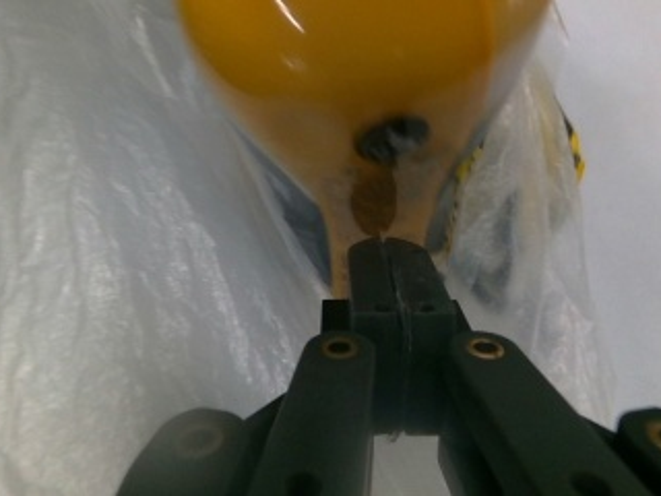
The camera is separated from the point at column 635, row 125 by 19 cm.
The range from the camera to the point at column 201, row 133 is 21 cm.
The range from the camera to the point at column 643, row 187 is 18 cm.
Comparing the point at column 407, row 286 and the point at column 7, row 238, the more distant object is the point at column 7, row 238.
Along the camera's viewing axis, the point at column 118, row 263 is 18 cm out.
